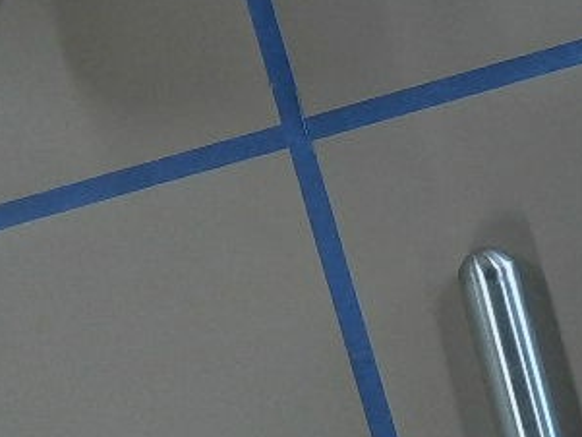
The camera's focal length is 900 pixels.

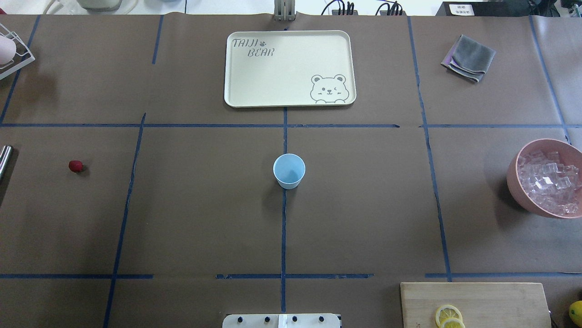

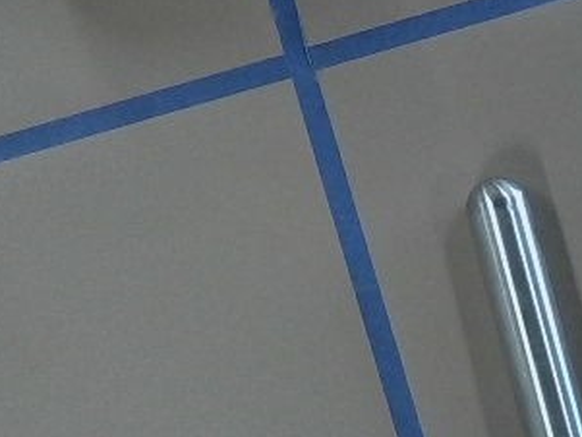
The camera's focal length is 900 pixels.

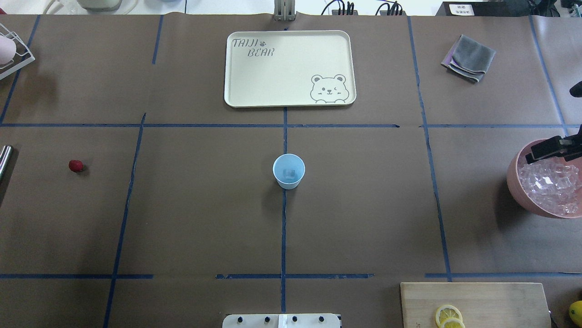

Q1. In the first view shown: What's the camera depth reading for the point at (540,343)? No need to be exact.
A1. 355 millimeters.

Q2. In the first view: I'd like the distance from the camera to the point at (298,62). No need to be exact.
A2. 367 millimeters.

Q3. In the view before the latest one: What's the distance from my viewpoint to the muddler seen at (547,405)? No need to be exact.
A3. 333 millimeters.

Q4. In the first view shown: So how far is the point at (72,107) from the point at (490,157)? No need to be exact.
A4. 170 millimeters.

